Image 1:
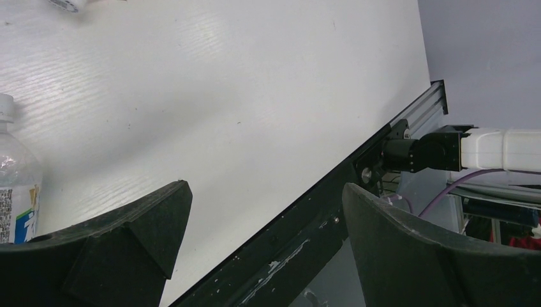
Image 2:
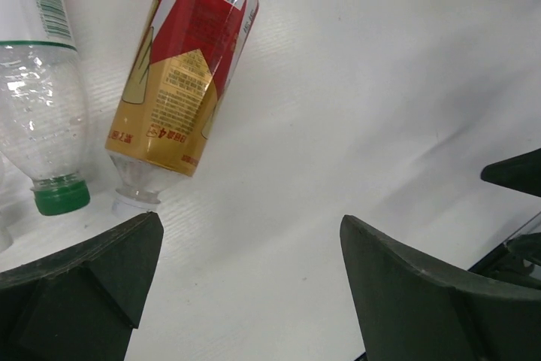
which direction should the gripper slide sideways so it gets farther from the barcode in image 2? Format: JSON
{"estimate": "right"}
